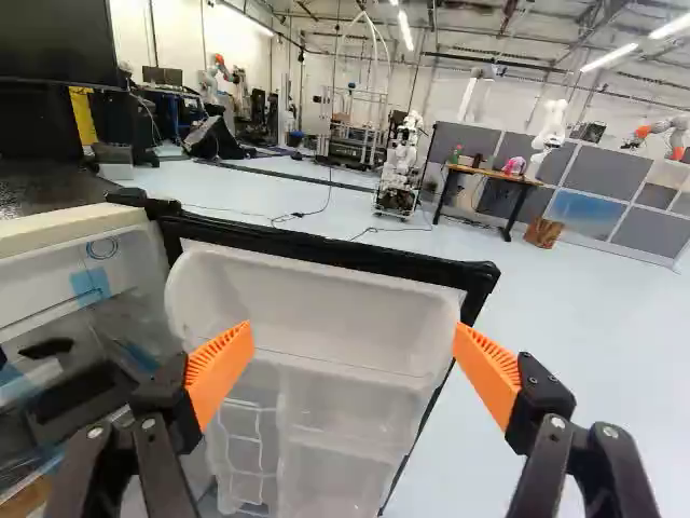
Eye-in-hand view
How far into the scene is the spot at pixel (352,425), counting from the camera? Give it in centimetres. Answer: 44.4
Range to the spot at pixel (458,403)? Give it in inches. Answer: 43.8
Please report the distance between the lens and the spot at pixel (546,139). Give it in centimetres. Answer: 266.0
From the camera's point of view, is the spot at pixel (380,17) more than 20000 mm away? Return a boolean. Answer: False
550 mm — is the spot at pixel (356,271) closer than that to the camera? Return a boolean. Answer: True
